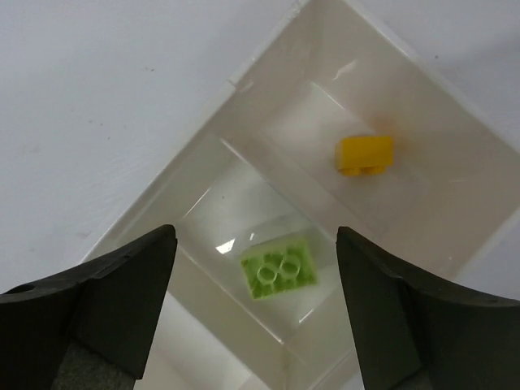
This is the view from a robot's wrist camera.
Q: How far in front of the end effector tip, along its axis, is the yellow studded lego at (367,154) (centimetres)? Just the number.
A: 7.0
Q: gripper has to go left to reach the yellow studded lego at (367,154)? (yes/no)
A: No.
